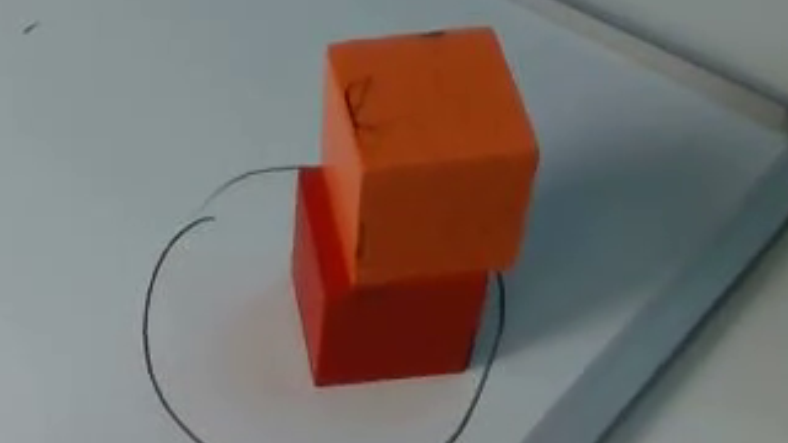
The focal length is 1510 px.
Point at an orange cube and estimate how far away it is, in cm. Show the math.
Pixel: (427, 148)
Opposite edges: (416, 35), (444, 275)
Span in the image = √((444 − 416)² + (275 − 35)²) = 242 px
Physical span ≈ 7.0 cm
Distance from the camera = focal length × physical span / span in the image = 1510 × 7.0 / 242 = 43.7 cm
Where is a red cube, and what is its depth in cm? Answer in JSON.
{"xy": [390, 328], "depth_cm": 46.5}
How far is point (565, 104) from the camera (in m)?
0.57
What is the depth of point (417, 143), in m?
0.41
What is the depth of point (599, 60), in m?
0.58
